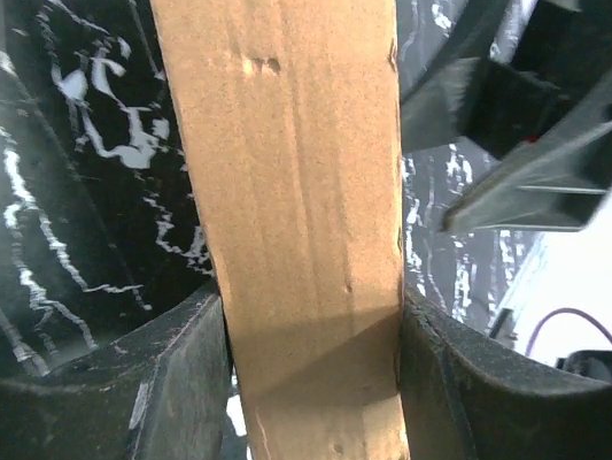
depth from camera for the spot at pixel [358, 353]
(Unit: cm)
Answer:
12.5 cm
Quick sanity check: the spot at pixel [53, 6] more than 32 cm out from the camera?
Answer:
nope
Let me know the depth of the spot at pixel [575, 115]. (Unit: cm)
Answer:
18.6 cm
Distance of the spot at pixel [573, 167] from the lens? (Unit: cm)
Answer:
19.8 cm
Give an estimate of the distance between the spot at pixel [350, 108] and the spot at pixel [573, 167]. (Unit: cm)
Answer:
14.6 cm
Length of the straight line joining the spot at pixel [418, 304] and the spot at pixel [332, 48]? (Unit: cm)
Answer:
6.6 cm
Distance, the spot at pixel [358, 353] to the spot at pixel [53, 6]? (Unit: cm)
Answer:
14.3 cm
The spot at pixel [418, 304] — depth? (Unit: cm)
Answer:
11.6 cm
